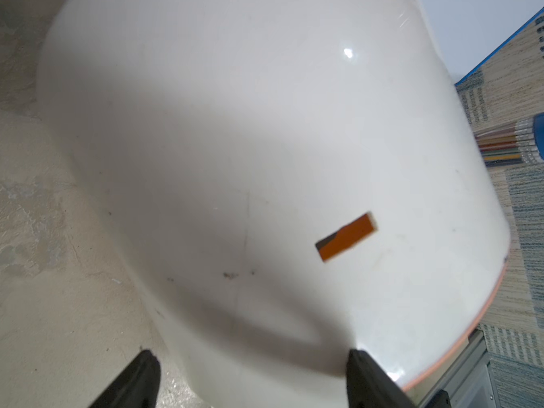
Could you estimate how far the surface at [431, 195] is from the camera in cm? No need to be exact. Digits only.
10
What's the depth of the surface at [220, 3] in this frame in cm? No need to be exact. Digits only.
8
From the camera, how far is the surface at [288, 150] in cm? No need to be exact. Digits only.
8
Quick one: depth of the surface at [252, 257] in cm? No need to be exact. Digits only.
9
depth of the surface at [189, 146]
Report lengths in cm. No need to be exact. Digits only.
8
